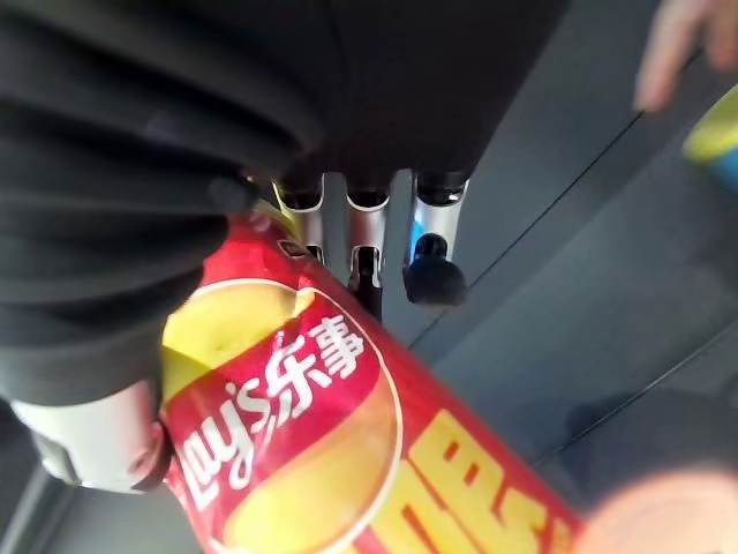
[INFO] farther object (the surface at 614,353 | the surface at 457,155): the surface at 614,353
[INFO] range the surface at 347,91 to the surface at 112,425: 2.9 inches
[INFO] more remote of the surface at 518,278 and the surface at 112,425: the surface at 518,278
[INFO] nearer to lens (the surface at 682,354 / the surface at 347,91): the surface at 347,91
[INFO] the surface at 239,420 depth (from camera): 3.1 inches
[INFO] straight-line distance the surface at 518,278 to the surface at 682,354: 6.7 inches
